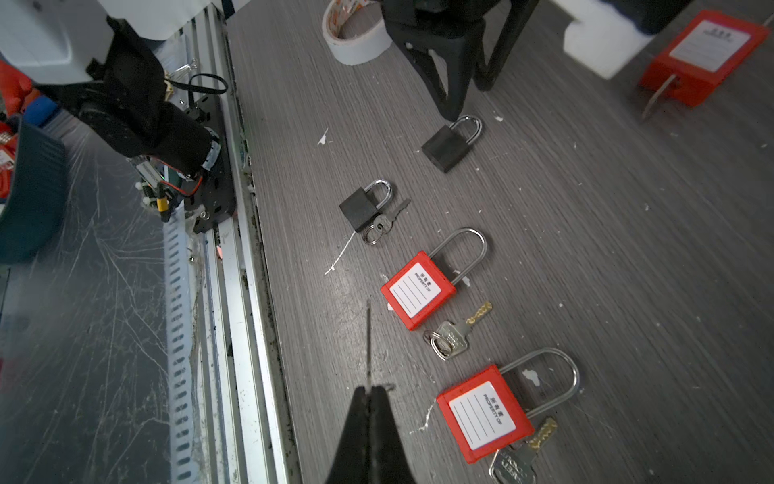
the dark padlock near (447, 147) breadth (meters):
0.031
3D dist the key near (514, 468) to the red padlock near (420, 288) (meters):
0.120
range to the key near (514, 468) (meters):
0.172
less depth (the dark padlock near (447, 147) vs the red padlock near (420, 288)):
red padlock
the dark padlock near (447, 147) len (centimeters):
5.8
